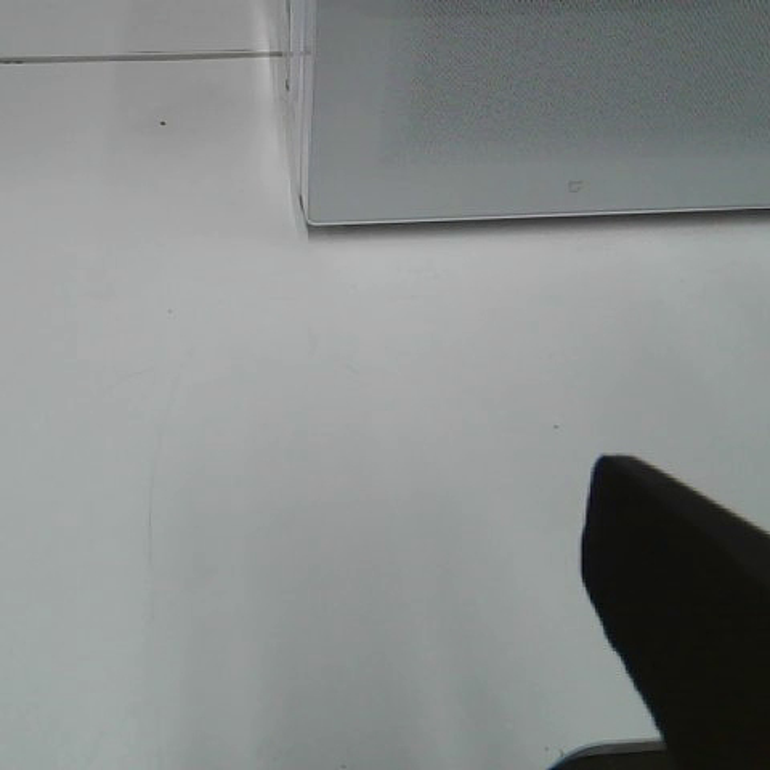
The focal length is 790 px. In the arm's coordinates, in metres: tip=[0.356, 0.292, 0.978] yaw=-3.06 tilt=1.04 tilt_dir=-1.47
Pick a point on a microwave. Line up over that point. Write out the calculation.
Microwave: pixel (437, 108)
Where the gripper would land: below the picture
Gap right in the picture ~ 0.091 m
Gap up in the picture ~ 0.343 m
Picture right, in the arm's axes = (cos(yaw), sin(yaw)) = (cos(-3.06), sin(-3.06)) = (-0.997, -0.082)
Picture up, in the arm's axes = (-sin(yaw), cos(yaw)) = (0.082, -0.997)
Move = gap right * picture right + gap up * picture up = 0.091 * (-0.997, -0.082) + 0.343 * (0.082, -0.997) = (-0.063, -0.349) m
New position = tip + move = (0.356, 0.292) + (-0.063, -0.349) = (0.293, -0.057) m
Length of the move = sqrt((-0.063)**2 + (-0.349)**2) = 0.355 m
Lined up before the move (within 0.02 m)? 0.355 >= 0.02, so no
